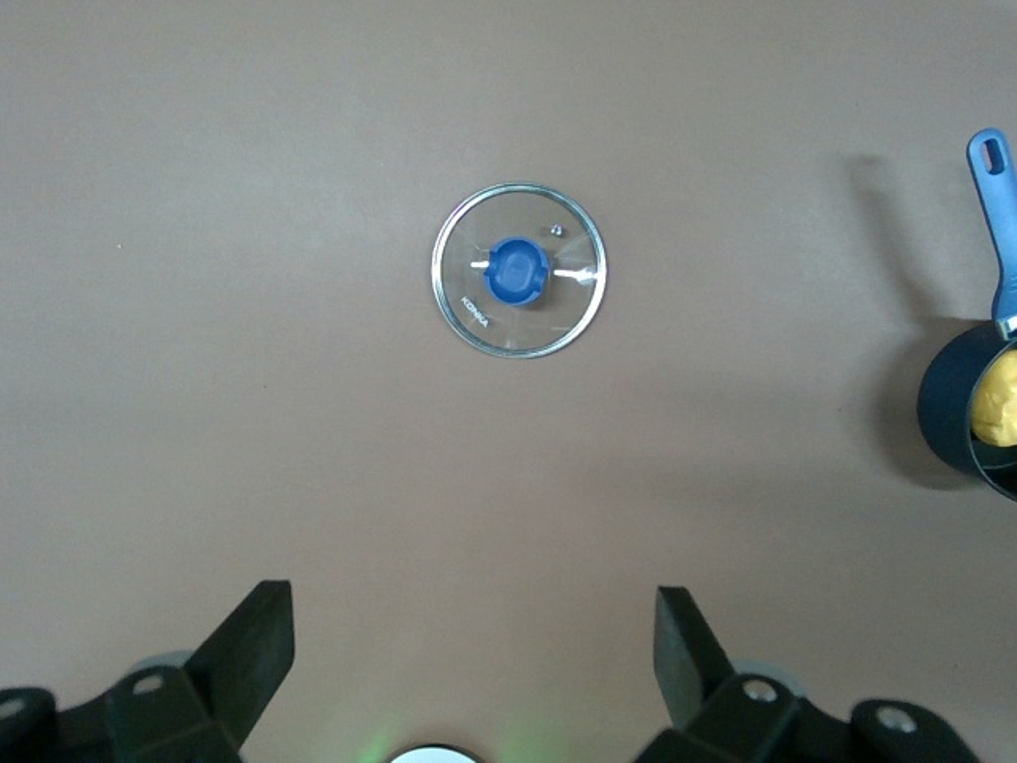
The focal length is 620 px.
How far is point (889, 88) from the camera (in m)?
0.574
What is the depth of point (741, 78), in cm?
57.8
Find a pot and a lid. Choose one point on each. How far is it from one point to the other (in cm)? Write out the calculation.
Pot: pixel (954, 399), depth ~ 55.8 cm
Lid: pixel (520, 275), depth ~ 55.8 cm
Difference across the image ~ 41.2 cm
Depth difference = 55.8 - 55.8 = 0.0 cm
Total distance = sqrt(difference across the image**2 + depth difference**2) = sqrt(41.2**2 + 0.0**2) = 41.2 cm
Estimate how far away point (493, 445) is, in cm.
64.4
